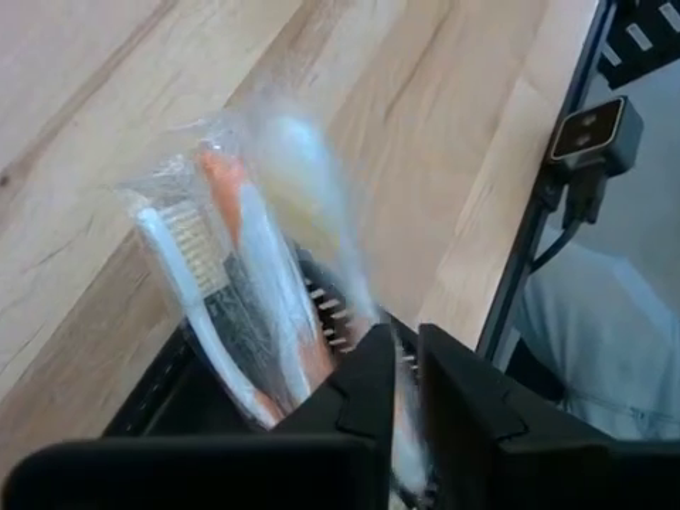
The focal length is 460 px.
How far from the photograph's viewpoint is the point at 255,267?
0.131m

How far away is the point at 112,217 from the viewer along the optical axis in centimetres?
18.9

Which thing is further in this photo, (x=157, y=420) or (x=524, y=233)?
(x=524, y=233)

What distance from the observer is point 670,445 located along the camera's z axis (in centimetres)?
3.4

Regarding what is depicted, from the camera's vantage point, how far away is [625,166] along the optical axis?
0.279m

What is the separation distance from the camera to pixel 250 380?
14.5 cm

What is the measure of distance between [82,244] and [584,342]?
62.4cm

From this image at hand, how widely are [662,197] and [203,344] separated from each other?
7.371 ft

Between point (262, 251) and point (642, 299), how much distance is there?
0.710 metres

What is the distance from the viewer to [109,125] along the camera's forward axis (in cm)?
19.4

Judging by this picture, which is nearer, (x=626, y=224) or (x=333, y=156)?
(x=333, y=156)

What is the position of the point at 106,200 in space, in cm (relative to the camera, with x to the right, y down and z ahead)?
(-9.4, -2.2, 18.9)

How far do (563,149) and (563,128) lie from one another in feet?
0.072

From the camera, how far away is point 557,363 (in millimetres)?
630

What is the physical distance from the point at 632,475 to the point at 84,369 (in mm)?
187

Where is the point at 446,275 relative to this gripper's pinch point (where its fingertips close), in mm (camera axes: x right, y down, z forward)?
(46, -8, 153)

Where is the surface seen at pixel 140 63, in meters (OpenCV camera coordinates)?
(-0.087, -0.084, 0.203)

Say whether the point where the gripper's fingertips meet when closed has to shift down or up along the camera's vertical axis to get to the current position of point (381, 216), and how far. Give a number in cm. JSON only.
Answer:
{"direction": "up", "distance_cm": 4.1}

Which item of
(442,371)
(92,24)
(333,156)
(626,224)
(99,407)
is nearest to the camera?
(442,371)

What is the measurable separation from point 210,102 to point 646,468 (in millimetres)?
217

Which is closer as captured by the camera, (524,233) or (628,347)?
(524,233)

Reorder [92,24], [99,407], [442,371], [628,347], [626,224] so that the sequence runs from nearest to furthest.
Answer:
[442,371] < [99,407] < [92,24] < [628,347] < [626,224]

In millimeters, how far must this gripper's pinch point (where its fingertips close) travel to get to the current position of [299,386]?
47

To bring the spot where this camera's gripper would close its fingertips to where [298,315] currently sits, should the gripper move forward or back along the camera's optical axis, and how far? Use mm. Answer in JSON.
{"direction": "forward", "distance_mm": 30}

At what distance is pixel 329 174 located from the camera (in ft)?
0.777

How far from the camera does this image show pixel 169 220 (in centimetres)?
12.6

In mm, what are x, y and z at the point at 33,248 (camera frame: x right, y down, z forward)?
(-114, -2, 175)
